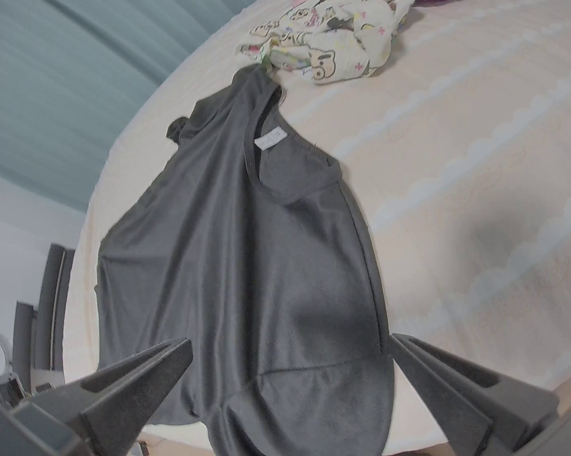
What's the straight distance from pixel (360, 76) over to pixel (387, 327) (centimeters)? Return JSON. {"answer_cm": 24.6}
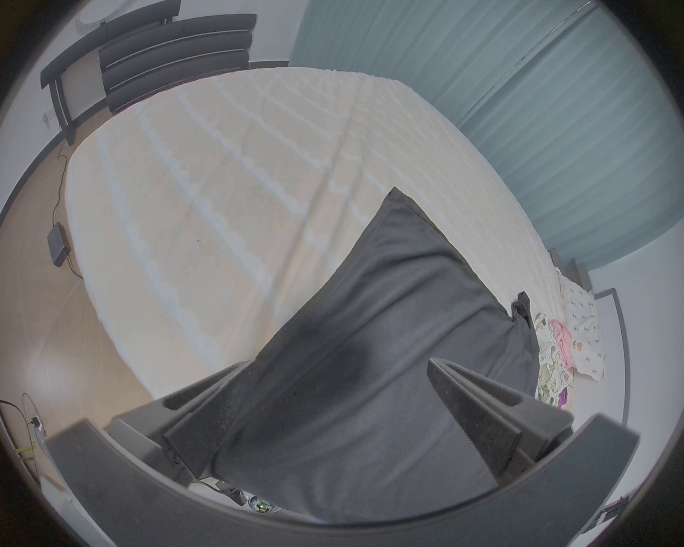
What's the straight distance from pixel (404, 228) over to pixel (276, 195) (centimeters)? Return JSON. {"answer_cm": 16.8}
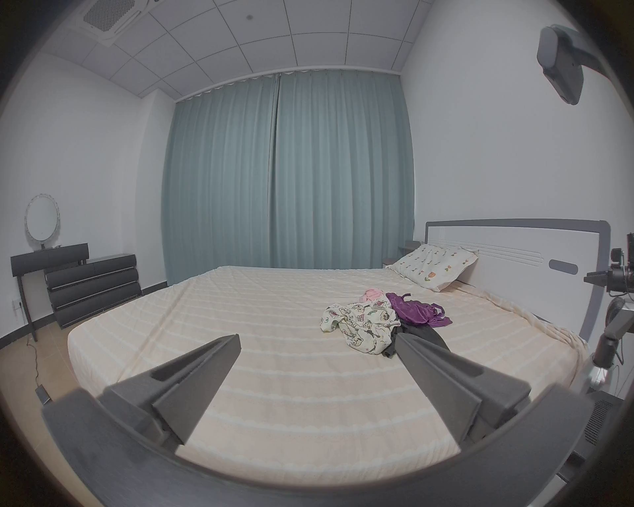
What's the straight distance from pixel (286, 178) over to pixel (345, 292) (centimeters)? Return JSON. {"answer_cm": 141.2}
